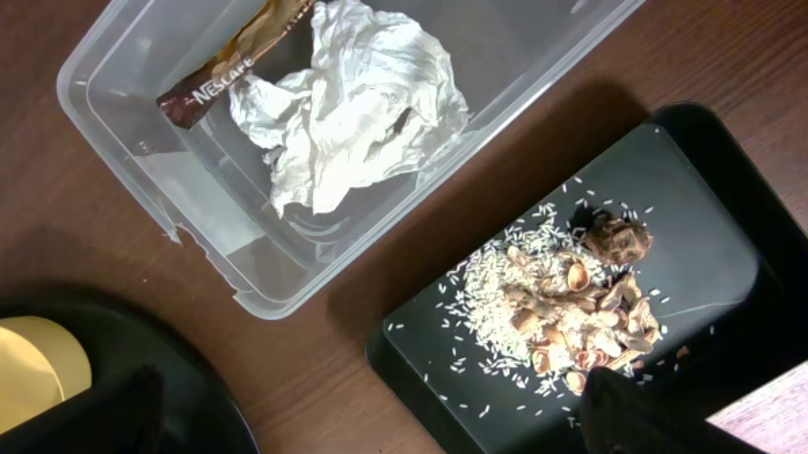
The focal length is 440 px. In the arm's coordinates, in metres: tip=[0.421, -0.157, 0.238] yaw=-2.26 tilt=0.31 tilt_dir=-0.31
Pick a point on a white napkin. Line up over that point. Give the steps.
White napkin: pixel (321, 117)
Going straight down, the gripper lands at: (410, 228)
Gap right in the picture ~ -0.058 m
Gap up in the picture ~ 0.079 m
Picture right, in the arm's axes = (cos(yaw), sin(yaw)) = (cos(-2.26), sin(-2.26)) = (-0.636, -0.772)
Picture up, in the arm's axes = (-sin(yaw), cos(yaw)) = (0.772, -0.636)
Move = gap right * picture right + gap up * picture up = -0.058 * (-0.636, -0.772) + 0.079 * (0.772, -0.636) = (0.098, -0.005) m
New position = tip + move = (0.421, -0.157) + (0.098, -0.005) = (0.519, -0.162) m
Distance to move = sqrt(0.098**2 + (-0.005)**2) = 0.098 m
Lined up already (within 0.02 m)? 0.098 >= 0.02, so no
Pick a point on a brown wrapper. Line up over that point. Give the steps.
Brown wrapper: pixel (186, 103)
Going straight down, the gripper lands at: (410, 228)
Gap right in the picture ~ -0.153 m
Gap up in the picture ~ 0.089 m
Picture right, in the arm's axes = (cos(yaw), sin(yaw)) = (cos(-2.26), sin(-2.26)) = (-0.636, -0.772)
Picture up, in the arm's axes = (-sin(yaw), cos(yaw)) = (0.772, -0.636)
Move = gap right * picture right + gap up * picture up = -0.153 * (-0.636, -0.772) + 0.089 * (0.772, -0.636) = (0.166, 0.062) m
New position = tip + move = (0.421, -0.157) + (0.166, 0.062) = (0.587, -0.095) m
Distance to move = sqrt(0.166**2 + 0.062**2) = 0.177 m
Lined up already (within 0.02 m)? 0.177 >= 0.02, so no
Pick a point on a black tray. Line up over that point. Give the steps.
Black tray: pixel (724, 260)
Going straight down, the gripper lands at: (410, 228)
Gap right in the picture ~ 0.223 m
Gap up in the picture ~ -0.017 m
Picture right, in the arm's axes = (cos(yaw), sin(yaw)) = (cos(-2.26), sin(-2.26)) = (-0.636, -0.772)
Picture up, in the arm's axes = (-sin(yaw), cos(yaw)) = (0.772, -0.636)
Move = gap right * picture right + gap up * picture up = 0.223 * (-0.636, -0.772) + (-0.017) * (0.772, -0.636) = (-0.155, -0.161) m
New position = tip + move = (0.421, -0.157) + (-0.155, -0.161) = (0.266, -0.318) m
Distance to move = sqrt((-0.155)**2 + (-0.161)**2) = 0.223 m
Lined up already (within 0.02 m)? 0.223 >= 0.02, so no
